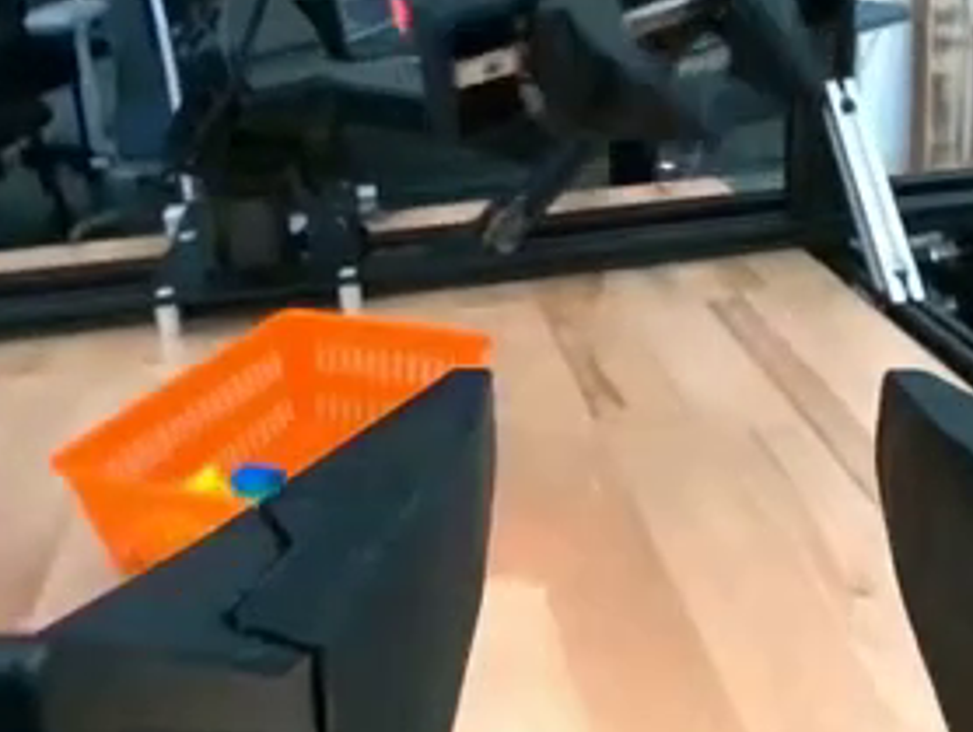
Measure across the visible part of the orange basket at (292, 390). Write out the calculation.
Physical size ≈ 15.9 cm
Edge pixels: (89, 517), (405, 323)
Apparent size = √((405 − 89)² + (517 − 323)²) = 371 px
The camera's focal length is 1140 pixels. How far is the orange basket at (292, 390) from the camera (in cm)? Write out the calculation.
Depth = focal length × physical size ÷ apparent size = 1140 × 15.9 ÷ 371 = 48.9 cm
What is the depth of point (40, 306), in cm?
70.1
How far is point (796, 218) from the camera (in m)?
0.782
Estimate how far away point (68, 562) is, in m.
0.457
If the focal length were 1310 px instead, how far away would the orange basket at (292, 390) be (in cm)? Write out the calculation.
Depth = focal length × physical size ÷ apparent size = 1310 × 15.9 ÷ 371 = 56.1 cm
